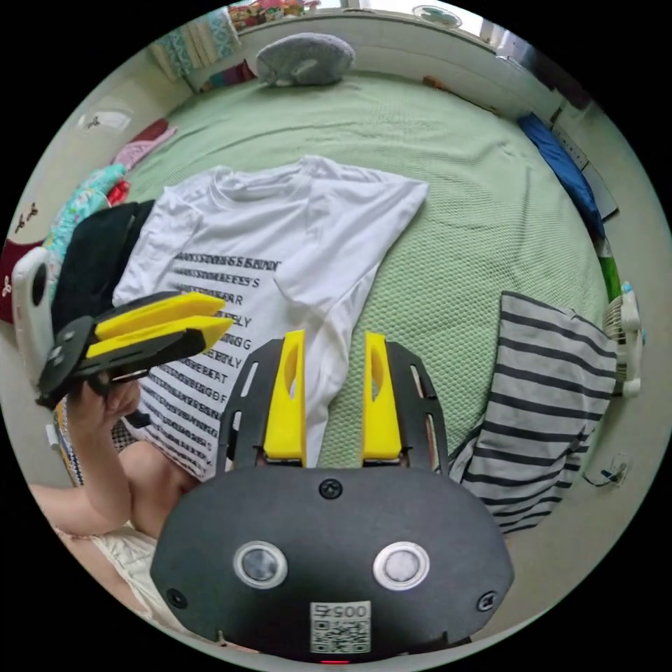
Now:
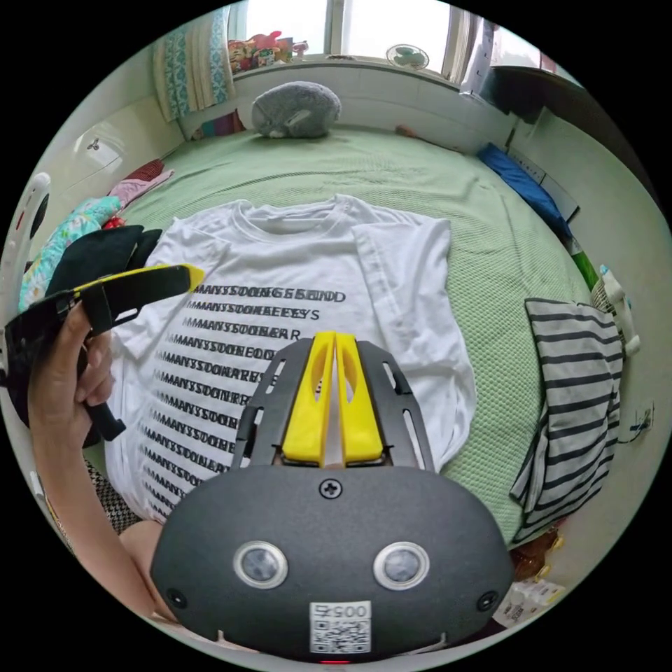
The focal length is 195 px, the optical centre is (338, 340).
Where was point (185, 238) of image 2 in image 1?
[171, 208]
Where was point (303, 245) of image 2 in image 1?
[260, 214]
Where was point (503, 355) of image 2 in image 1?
[442, 348]
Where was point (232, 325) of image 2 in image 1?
[198, 289]
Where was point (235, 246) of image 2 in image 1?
[206, 216]
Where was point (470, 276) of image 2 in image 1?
[432, 253]
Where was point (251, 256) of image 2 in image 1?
[217, 226]
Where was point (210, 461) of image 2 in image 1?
[179, 392]
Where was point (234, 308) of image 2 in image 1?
[201, 274]
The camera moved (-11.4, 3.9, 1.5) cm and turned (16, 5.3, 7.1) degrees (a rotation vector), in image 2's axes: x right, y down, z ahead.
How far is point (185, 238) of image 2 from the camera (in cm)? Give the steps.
In image 1: (171, 208)
Lens distortion: too large to triangulate
Depth by eye ~ 27.2 cm
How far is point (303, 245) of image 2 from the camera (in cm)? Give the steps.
In image 1: (260, 214)
Lens distortion: too large to triangulate
Depth by eye ~ 26.9 cm
